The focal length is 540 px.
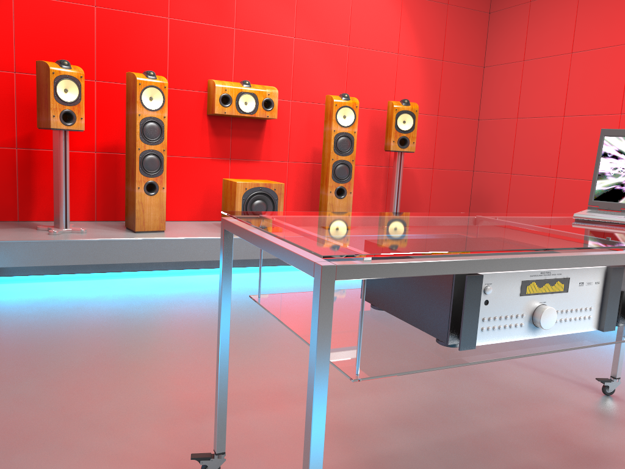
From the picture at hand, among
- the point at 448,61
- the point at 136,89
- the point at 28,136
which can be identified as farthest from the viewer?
the point at 448,61

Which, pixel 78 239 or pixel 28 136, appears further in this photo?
pixel 28 136

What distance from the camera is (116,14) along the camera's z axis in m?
3.80

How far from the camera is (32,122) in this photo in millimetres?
3693

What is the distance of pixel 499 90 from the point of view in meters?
5.06

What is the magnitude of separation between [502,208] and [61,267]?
3.76 m

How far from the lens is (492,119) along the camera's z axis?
203 inches

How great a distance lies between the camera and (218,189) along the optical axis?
170 inches

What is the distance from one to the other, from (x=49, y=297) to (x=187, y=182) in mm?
1569

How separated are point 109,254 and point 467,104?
362 centimetres

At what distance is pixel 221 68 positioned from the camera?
4.18 meters

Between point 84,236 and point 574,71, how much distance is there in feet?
12.7

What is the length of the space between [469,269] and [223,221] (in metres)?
0.60

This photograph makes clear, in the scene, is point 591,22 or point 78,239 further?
point 591,22

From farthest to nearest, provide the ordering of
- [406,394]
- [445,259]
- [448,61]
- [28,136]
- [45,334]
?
[448,61]
[28,136]
[45,334]
[406,394]
[445,259]

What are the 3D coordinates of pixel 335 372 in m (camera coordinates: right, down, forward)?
(0.09, 0.54, 2.11)

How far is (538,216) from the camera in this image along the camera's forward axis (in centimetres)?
164

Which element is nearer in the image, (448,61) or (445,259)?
(445,259)

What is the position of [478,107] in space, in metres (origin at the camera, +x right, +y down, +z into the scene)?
(1.63, -1.24, 5.29)

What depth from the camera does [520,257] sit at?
984 mm

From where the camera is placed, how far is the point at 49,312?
263 centimetres

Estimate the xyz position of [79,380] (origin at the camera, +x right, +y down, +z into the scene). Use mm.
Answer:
(-820, 515, 1907)

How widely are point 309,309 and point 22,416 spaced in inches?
40.3
